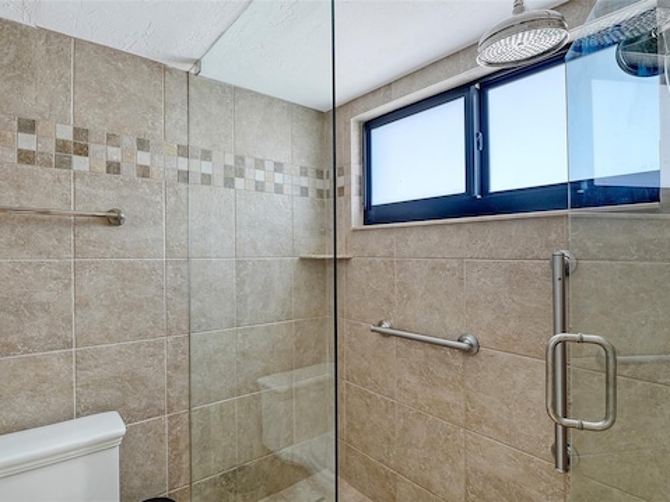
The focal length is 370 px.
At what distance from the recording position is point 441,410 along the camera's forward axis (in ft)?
5.21

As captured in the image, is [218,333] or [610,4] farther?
[218,333]

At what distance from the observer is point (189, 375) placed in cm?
145

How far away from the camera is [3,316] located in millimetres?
1070

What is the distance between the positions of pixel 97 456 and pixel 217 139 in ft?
3.71

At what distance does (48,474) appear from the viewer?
103 centimetres

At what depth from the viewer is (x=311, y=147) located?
102cm

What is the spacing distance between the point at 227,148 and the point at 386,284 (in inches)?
38.2

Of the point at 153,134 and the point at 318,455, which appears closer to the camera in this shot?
the point at 318,455

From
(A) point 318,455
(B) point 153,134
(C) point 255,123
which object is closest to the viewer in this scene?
(A) point 318,455

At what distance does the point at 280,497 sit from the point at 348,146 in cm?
161

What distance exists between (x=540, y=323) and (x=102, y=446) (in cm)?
148

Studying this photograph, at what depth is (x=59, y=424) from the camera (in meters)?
1.14

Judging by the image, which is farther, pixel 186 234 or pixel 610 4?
pixel 186 234

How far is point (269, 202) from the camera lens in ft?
3.69

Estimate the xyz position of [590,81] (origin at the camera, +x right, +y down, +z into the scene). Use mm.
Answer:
(667, -447, 1062)

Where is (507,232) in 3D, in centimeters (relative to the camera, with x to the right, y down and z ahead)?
(60, -6, 139)

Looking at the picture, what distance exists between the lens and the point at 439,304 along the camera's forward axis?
1599 mm

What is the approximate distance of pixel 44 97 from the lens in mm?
1154

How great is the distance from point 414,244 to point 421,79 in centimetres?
74

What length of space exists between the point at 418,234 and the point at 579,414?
0.83m

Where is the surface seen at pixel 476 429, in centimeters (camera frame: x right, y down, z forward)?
(52, 68, 148)

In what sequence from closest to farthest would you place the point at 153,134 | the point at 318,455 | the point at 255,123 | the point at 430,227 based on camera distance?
the point at 318,455
the point at 255,123
the point at 153,134
the point at 430,227
